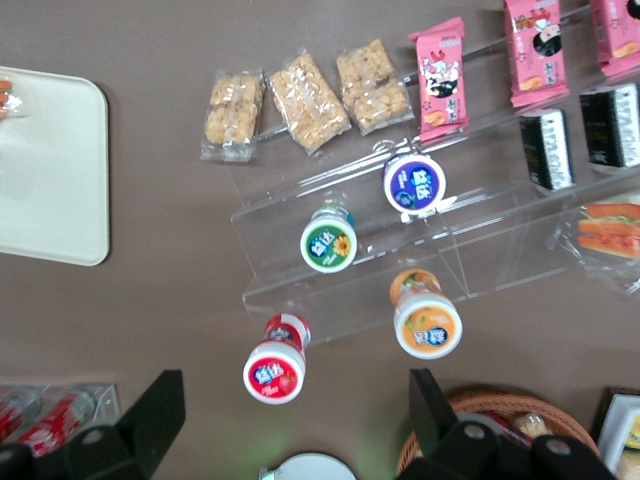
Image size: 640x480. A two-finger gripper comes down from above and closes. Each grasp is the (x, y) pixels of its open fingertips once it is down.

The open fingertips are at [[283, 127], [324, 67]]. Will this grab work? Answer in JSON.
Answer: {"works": true}

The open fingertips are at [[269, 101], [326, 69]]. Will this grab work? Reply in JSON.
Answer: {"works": true}

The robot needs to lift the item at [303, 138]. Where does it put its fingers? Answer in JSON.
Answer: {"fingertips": [[284, 132], [331, 76]]}

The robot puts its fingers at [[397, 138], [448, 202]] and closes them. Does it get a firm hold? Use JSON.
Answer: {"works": true}

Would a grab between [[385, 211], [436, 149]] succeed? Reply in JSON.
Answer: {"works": true}

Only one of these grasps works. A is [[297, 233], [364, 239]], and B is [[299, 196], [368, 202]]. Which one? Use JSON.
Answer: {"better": "A", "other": "slips"}

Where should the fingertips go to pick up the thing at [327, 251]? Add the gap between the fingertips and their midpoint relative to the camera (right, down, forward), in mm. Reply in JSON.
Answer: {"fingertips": [[295, 228], [365, 246]], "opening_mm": 75, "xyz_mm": [6, -3, 402]}

